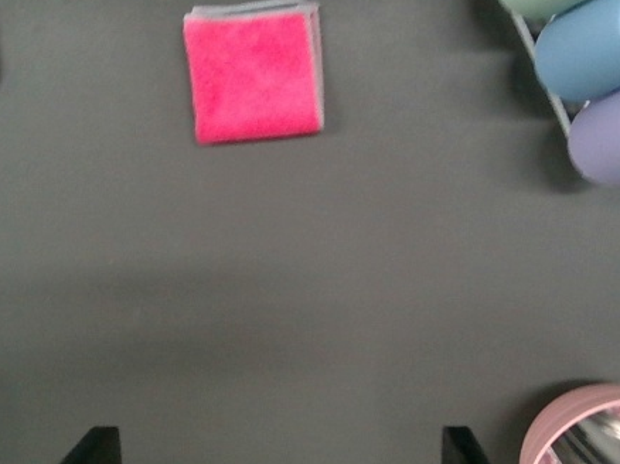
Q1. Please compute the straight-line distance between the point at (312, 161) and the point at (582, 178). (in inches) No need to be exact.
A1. About 11 in.

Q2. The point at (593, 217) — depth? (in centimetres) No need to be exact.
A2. About 55 cm.

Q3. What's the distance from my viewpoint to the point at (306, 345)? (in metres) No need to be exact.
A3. About 0.59 m.

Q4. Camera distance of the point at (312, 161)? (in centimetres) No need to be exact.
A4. About 55 cm.

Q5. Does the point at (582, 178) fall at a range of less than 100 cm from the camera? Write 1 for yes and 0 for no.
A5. 1

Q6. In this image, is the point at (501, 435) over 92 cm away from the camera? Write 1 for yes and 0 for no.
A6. 0

